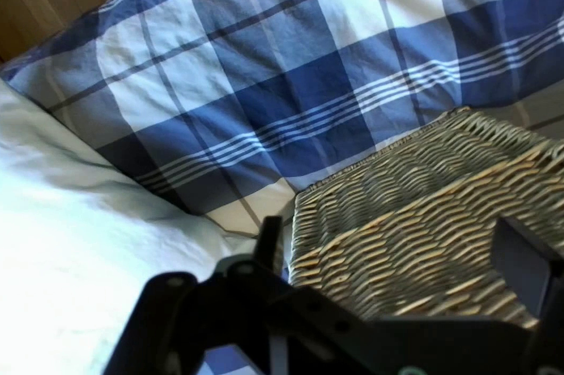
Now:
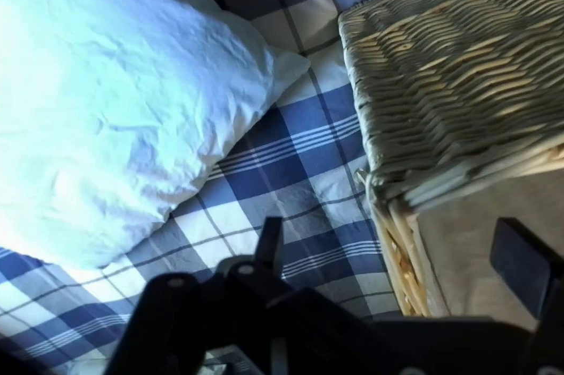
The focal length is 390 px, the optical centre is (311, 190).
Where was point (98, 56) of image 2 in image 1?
[53, 273]
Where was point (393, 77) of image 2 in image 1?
hidden
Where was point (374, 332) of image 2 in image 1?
on the gripper
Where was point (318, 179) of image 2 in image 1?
hidden
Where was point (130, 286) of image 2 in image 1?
out of view
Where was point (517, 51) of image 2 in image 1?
hidden
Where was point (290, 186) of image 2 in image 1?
hidden
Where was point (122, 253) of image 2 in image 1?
out of view
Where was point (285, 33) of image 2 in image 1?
[244, 218]
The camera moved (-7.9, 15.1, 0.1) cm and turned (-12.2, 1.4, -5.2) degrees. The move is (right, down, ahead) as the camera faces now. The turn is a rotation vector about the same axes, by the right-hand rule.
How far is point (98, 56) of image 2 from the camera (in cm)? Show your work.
Match in image 1: (53, 273)
Lens distortion: small
With the camera's turn undone = (53, 273) rotated by (12.2, -1.4, 5.2) degrees = (41, 166)
Parallax in y = 166 - 56 = 110 px
Pixels from centre = 166 - 190 = -24 px
Depth = (focal length * move down - pixels from centre * move ahead) / parallax = (390 * 15.1 - (-24) * 0.1) / 110 = (5889 - (-2.4)) / 110 = 5891.4 / 110 = 53.6 cm
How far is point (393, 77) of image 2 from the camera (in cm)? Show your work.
Match in image 1: hidden, so can't triangulate
Depth ~ 33.8 cm
